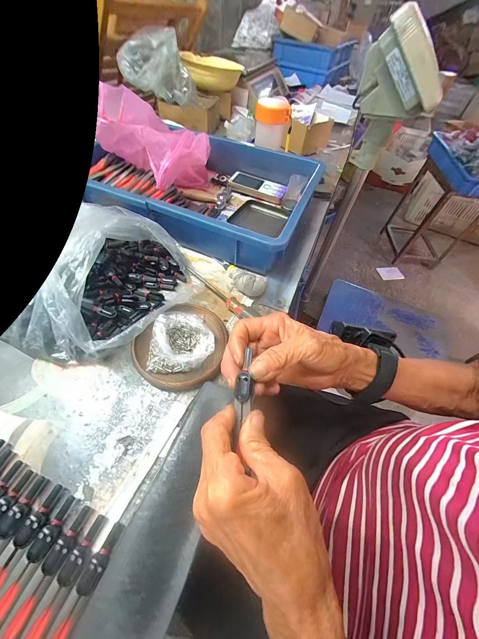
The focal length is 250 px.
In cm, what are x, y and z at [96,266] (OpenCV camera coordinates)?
(-19.0, -7.1, 33.0)

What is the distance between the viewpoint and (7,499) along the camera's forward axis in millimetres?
212

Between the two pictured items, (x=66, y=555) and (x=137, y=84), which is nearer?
(x=66, y=555)

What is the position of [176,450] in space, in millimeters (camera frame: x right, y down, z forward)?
(-61, 127, 241)

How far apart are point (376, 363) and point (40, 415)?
1.163ft

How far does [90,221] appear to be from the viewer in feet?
1.02

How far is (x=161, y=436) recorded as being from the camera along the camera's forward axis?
0.26 meters

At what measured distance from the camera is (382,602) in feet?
0.62

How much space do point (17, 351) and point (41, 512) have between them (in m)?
0.18

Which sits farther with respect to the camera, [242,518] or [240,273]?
[240,273]

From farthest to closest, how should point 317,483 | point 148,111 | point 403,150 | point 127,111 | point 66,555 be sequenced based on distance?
point 403,150, point 148,111, point 127,111, point 317,483, point 66,555

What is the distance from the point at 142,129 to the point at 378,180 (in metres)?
2.14

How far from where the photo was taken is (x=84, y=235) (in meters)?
0.30

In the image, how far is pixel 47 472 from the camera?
23.2 centimetres

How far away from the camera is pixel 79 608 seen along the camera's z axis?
0.588 feet

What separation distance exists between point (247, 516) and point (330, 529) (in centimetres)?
19.5

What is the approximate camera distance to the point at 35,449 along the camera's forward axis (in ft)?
0.80

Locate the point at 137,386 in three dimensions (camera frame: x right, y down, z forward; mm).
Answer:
(-117, 77, 286)

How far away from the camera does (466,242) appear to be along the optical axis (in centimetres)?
157.2

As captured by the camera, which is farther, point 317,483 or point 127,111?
point 127,111

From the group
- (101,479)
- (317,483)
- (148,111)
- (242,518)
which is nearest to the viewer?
(242,518)

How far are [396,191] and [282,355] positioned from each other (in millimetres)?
2358

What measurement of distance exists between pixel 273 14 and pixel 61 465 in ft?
5.38
